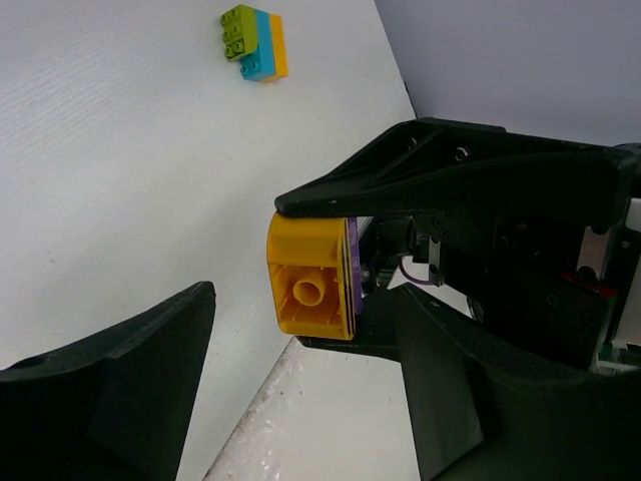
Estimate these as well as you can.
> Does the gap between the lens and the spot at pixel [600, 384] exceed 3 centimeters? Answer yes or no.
yes
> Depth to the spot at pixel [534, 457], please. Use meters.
Approximately 0.058 meters.
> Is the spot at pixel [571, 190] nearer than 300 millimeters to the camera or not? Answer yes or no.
yes
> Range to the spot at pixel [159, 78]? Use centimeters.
Its depth is about 35.8 centimeters.
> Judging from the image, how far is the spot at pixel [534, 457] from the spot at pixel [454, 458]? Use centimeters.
About 2.9 centimeters apart.
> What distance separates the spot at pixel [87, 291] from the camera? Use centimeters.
Close to 31.7 centimeters.
